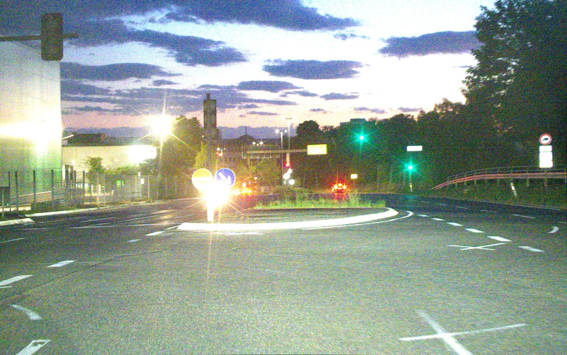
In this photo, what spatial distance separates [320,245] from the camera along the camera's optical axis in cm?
2154

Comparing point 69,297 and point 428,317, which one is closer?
point 428,317

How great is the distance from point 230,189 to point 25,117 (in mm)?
49022

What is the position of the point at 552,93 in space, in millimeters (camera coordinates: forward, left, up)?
(63876, -17098, 5040)

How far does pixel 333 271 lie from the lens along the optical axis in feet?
53.0

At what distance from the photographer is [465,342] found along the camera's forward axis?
30.8 ft

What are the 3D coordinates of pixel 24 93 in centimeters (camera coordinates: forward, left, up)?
(7559, 1925, 597)

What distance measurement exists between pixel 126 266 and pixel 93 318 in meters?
6.45

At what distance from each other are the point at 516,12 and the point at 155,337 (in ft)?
219

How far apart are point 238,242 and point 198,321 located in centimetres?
1177

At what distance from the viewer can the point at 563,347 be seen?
909cm

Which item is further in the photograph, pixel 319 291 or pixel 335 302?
pixel 319 291

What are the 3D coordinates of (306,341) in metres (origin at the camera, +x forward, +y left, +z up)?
(9.34, -0.23, -1.54)

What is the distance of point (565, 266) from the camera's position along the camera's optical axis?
16.6 meters

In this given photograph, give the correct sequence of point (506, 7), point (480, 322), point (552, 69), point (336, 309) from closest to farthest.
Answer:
point (480, 322) → point (336, 309) → point (552, 69) → point (506, 7)

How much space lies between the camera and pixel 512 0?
7388cm

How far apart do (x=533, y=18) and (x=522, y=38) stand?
3874 millimetres

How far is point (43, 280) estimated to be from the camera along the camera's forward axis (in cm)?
1486

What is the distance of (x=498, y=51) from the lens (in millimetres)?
71271

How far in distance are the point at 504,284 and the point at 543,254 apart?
5.24m

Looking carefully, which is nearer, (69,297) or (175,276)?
(69,297)

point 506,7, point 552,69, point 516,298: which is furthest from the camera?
point 506,7

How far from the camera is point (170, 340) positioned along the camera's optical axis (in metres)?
9.40
